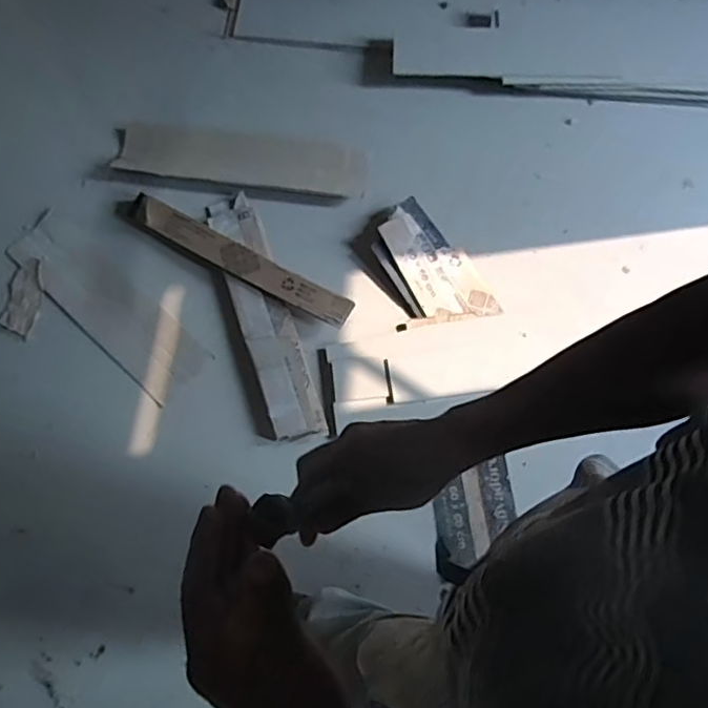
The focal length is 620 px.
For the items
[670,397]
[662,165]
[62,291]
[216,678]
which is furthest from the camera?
[662,165]

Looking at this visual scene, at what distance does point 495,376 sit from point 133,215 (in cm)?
94.0

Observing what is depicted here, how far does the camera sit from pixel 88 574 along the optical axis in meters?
1.27

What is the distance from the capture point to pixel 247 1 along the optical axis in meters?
1.76

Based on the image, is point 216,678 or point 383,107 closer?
point 216,678

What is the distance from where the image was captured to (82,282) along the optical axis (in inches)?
58.38

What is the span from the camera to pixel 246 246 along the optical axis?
1.50 m

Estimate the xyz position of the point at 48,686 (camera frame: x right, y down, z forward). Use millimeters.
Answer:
(-617, 673, 1187)

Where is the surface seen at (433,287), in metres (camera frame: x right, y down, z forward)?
(0.184, -0.151, 1.459)

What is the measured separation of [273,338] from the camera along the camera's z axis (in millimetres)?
1417

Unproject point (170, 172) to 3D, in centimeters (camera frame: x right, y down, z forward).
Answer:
(-45.1, -44.0, 155.0)

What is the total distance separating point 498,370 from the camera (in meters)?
1.39

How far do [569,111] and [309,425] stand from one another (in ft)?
3.50

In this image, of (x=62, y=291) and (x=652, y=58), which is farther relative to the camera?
(x=652, y=58)

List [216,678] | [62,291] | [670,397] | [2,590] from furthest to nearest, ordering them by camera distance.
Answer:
1. [62,291]
2. [2,590]
3. [670,397]
4. [216,678]

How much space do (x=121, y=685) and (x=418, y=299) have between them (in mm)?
1042

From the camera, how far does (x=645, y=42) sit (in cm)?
172.3

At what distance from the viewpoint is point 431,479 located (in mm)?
453

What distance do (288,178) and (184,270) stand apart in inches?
13.46

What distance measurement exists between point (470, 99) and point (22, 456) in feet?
4.58

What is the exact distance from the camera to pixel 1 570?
1.26 metres

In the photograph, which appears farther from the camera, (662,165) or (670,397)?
(662,165)

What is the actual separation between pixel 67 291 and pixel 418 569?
103.4 centimetres
